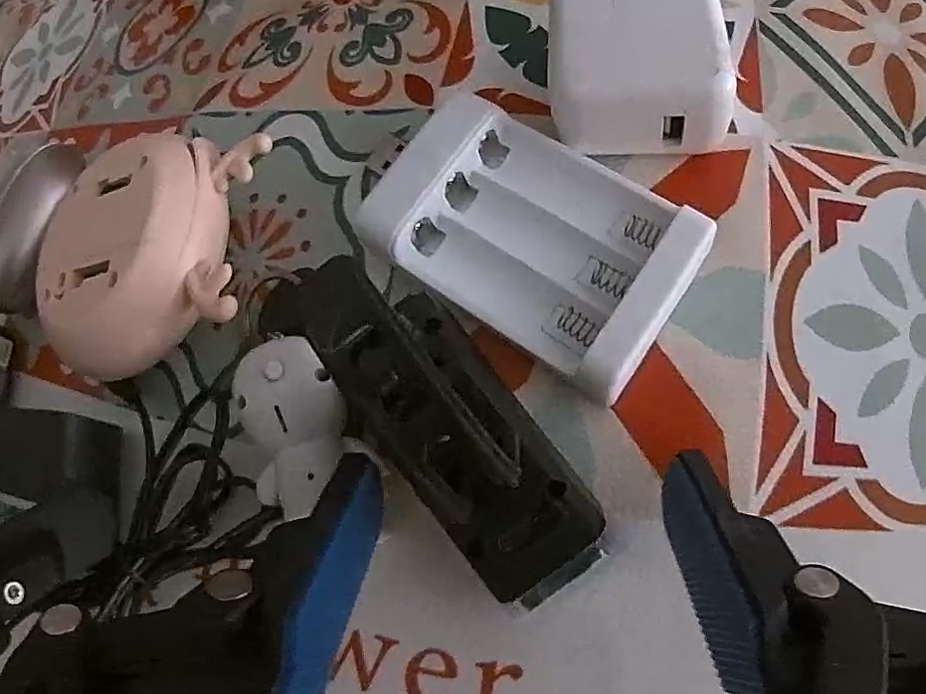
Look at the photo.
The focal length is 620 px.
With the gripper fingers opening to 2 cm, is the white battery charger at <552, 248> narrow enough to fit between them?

Nope

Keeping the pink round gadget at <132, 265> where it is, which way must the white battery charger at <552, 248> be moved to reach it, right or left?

Left

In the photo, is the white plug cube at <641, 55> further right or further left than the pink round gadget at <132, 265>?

Right

